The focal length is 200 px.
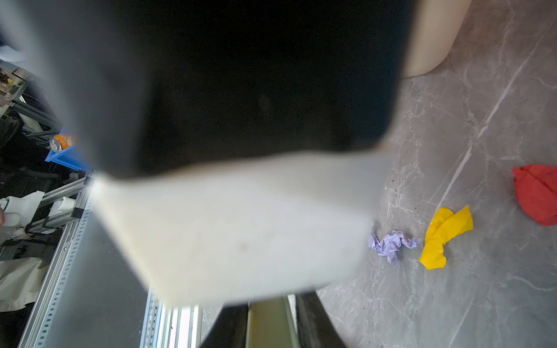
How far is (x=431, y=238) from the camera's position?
255 mm

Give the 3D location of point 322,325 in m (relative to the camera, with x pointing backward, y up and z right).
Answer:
(-0.063, -0.047, 0.016)

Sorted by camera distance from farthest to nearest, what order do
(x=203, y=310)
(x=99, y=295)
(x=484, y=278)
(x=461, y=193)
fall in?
(x=99, y=295), (x=203, y=310), (x=461, y=193), (x=484, y=278)

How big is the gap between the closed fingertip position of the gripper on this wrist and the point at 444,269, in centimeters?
27.5

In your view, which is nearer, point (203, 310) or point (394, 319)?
point (394, 319)

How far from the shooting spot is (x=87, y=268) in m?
0.520

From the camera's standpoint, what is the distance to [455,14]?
27.2 centimetres

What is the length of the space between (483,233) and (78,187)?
105.8 cm

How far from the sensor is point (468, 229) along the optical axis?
247 mm

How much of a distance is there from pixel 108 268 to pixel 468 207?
732mm

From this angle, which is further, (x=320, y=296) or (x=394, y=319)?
(x=320, y=296)

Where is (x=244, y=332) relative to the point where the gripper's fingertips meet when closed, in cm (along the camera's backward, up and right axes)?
(2.5, -0.4, -0.9)

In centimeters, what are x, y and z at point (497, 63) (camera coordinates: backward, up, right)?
(-31.7, 15.8, 36.7)

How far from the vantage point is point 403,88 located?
365mm

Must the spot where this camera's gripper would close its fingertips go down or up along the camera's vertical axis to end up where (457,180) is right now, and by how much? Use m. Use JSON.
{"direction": "up", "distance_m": 0.034}

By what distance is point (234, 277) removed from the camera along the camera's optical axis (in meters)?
0.052

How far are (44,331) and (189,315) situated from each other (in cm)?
46.0

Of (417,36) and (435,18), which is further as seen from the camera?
(417,36)

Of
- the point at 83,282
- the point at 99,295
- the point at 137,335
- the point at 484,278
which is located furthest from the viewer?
the point at 83,282

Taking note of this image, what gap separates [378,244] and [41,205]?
113.9cm

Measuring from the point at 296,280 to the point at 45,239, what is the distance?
1.040m

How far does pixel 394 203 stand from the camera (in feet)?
0.975

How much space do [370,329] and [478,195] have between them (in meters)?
0.219

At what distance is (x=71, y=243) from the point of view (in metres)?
0.598

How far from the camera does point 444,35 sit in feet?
0.973

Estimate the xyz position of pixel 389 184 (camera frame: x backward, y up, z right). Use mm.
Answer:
(-309, -24, 187)

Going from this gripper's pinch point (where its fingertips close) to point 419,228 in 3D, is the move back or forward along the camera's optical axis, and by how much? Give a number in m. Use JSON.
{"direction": "forward", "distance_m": 0.178}
